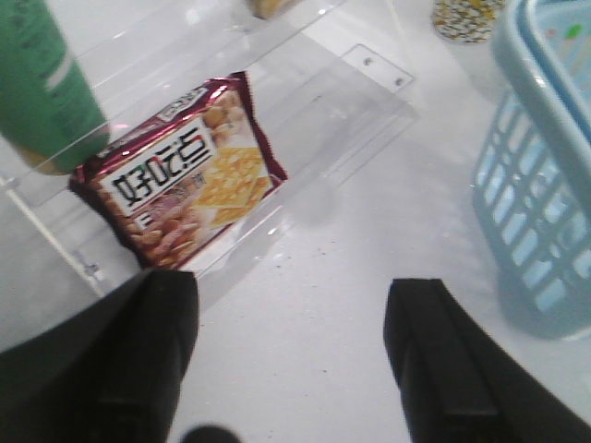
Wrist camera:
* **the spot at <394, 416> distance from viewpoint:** 329 mm
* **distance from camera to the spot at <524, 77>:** 251 mm
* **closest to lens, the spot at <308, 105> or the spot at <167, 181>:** the spot at <167, 181>
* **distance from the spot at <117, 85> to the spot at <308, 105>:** 221 mm
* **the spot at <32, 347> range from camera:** 77 mm
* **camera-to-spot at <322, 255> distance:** 399 mm
